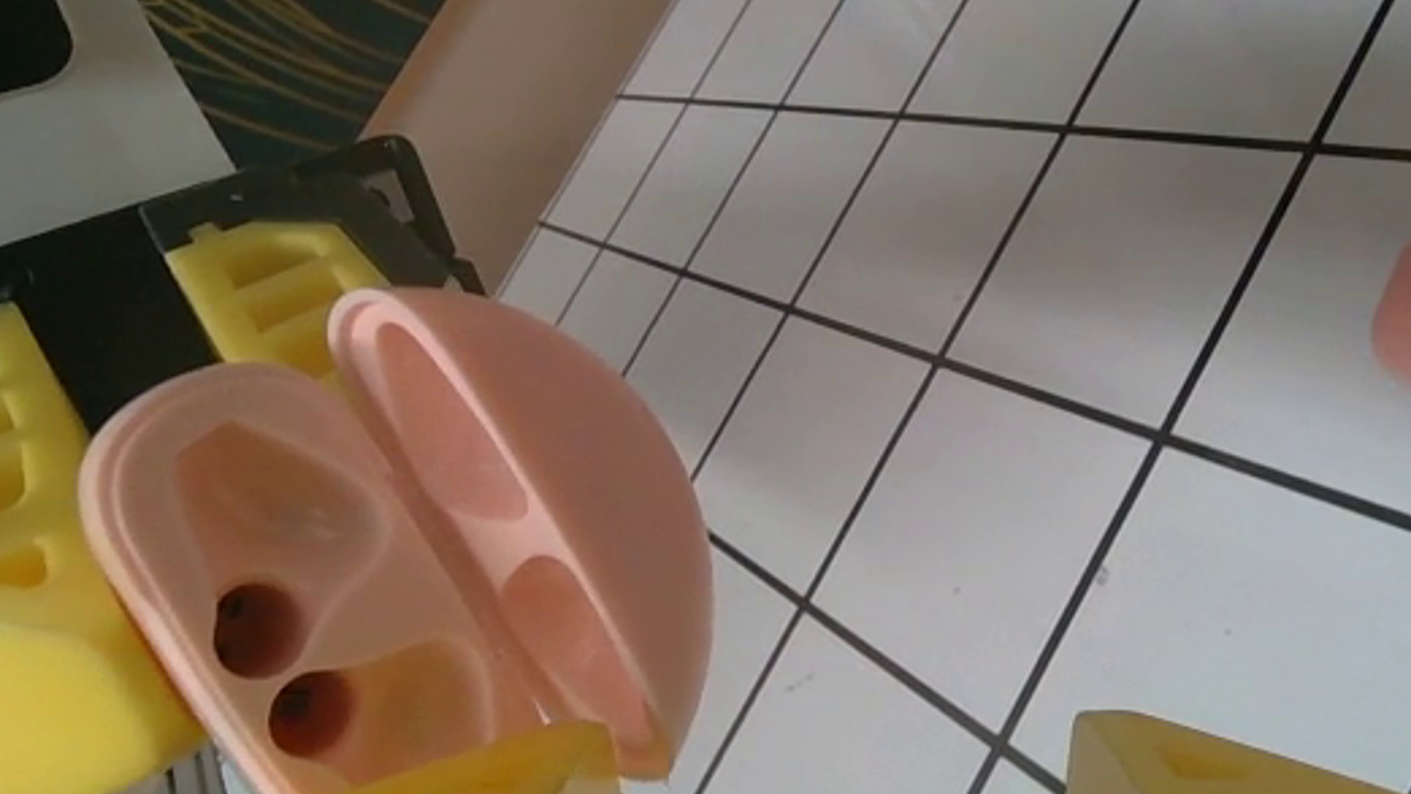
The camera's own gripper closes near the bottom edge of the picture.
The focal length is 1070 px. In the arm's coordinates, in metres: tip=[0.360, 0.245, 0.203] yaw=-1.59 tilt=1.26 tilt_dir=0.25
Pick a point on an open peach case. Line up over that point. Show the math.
Open peach case: pixel (385, 535)
Where the gripper would land: (843, 774)
Offset right in the image ≈ -0.018 m
Offset up in the image ≈ 0.015 m
Image right, in the arm's axes = (cos(yaw), sin(yaw)) = (cos(-1.59), sin(-1.59)) = (-0.019, -1.000)
Image up, in the arm's axes = (-sin(yaw), cos(yaw)) = (1.000, -0.019)
Move = offset right * image right + offset up * image up = -0.018 * (-0.019, -1.000) + 0.015 * (1.000, -0.019) = (0.015, 0.018) m
Target = tip + move = (0.360, 0.245) + (0.015, 0.018) = (0.375, 0.263) m
Distance to move = sqrt(0.015^2 + 0.018^2) = 0.023 m
Lined up before the move (within 0.02 m)? 0.023 >= 0.02, so no
